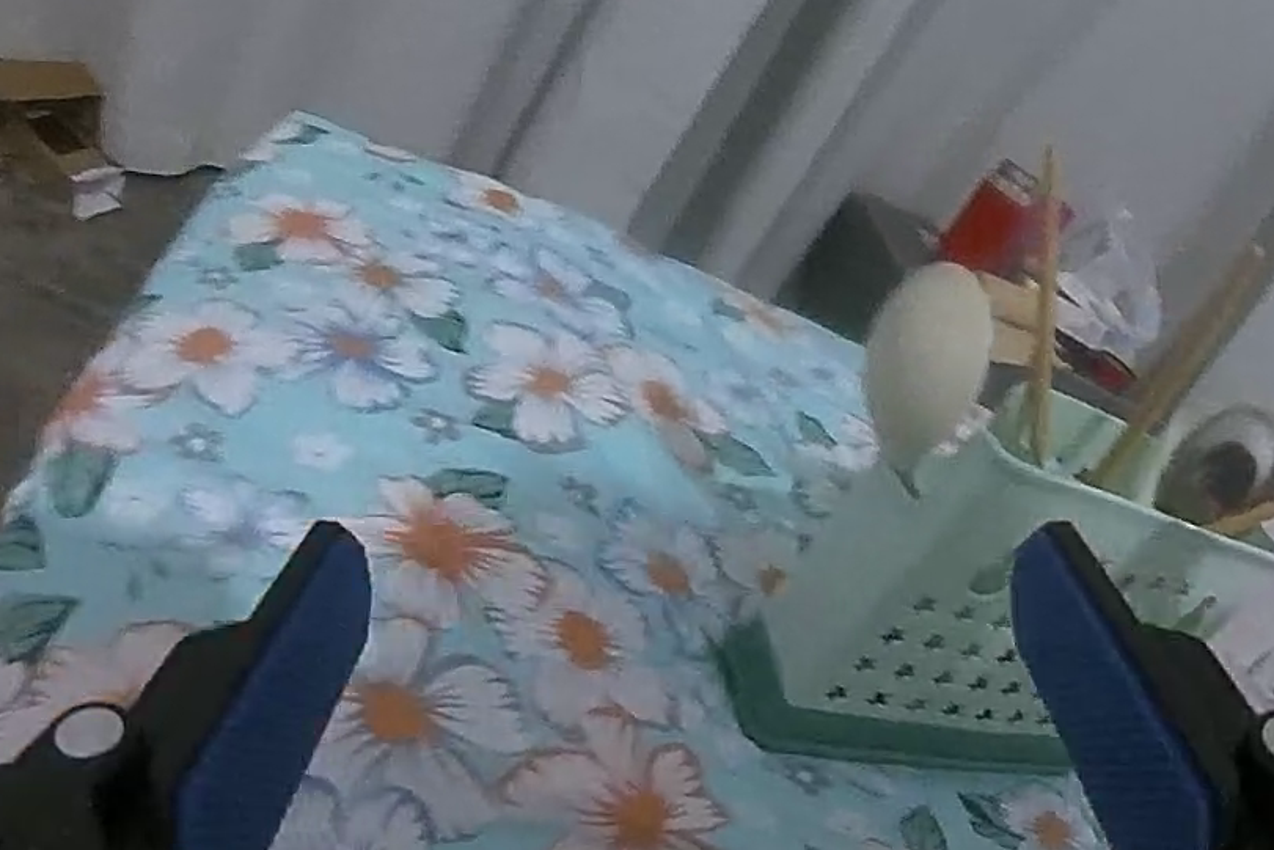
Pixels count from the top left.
Question: The metal ladle would fall on which page of a book spread, right or left, if the image is printed mirrored?
Answer: left

Question: If I push the metal ladle from its left side, will it move away from the centre or toward the centre of the photo?
Answer: away from the centre

